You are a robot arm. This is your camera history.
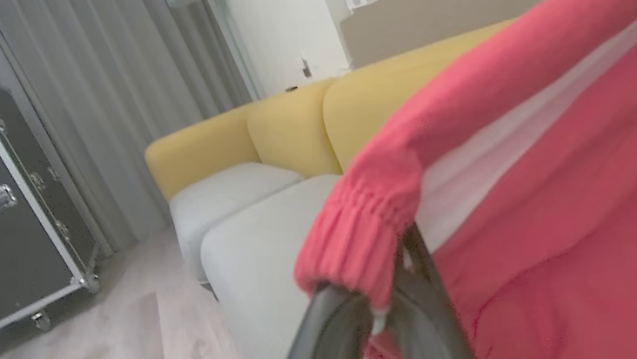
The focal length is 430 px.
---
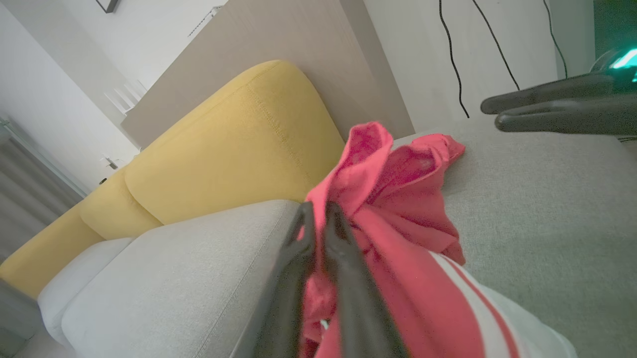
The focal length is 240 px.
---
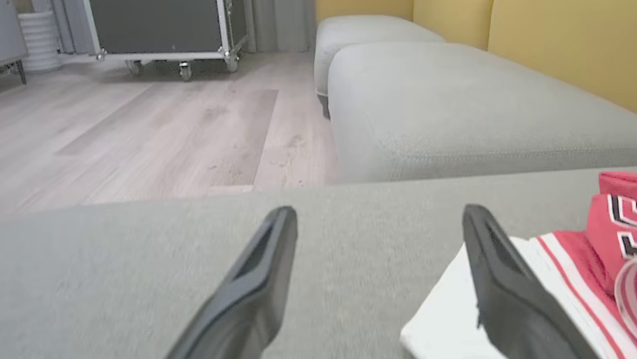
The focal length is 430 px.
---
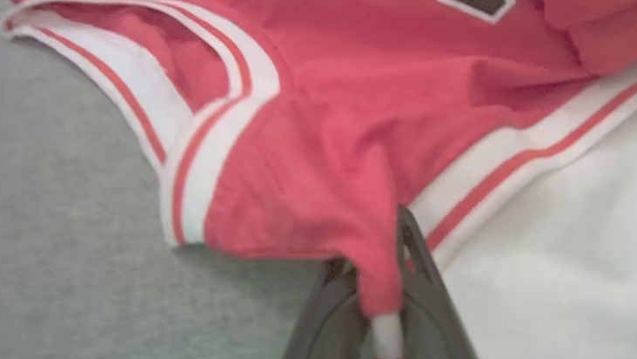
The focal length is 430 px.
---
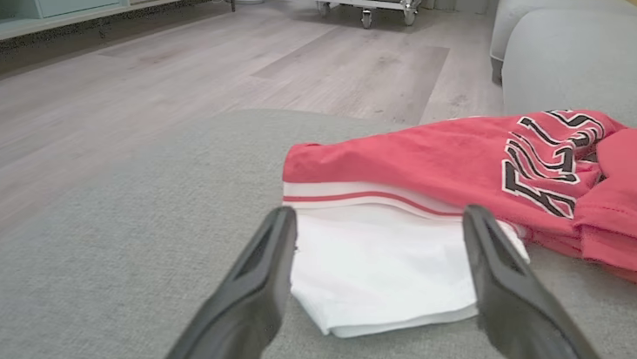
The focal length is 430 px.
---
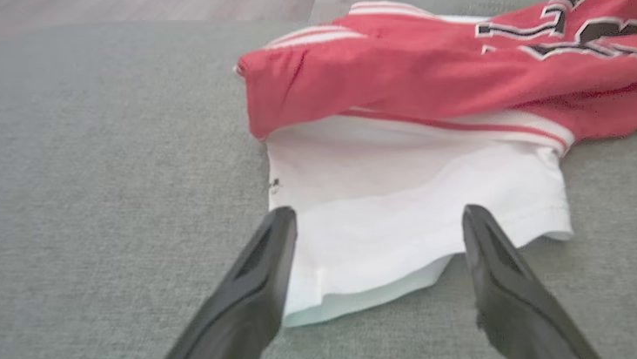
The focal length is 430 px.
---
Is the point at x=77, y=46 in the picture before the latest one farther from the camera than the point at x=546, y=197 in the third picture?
yes

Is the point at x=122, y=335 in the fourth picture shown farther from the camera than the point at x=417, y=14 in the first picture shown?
no

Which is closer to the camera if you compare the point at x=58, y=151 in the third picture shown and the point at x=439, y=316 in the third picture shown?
the point at x=439, y=316 in the third picture shown

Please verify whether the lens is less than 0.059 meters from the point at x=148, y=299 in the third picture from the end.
no

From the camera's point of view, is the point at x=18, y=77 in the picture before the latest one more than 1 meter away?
yes

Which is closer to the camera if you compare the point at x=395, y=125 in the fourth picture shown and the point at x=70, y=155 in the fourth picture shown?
the point at x=395, y=125 in the fourth picture shown

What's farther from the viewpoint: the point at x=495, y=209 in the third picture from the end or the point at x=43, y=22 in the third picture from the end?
the point at x=43, y=22 in the third picture from the end

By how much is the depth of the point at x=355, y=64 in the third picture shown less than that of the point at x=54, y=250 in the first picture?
1.0 meters

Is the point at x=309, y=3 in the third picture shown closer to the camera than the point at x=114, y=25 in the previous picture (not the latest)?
no

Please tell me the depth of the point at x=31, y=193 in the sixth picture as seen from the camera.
0.2 meters

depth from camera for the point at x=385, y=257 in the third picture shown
0.3 meters

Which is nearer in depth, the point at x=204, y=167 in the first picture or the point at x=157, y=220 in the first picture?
the point at x=204, y=167 in the first picture

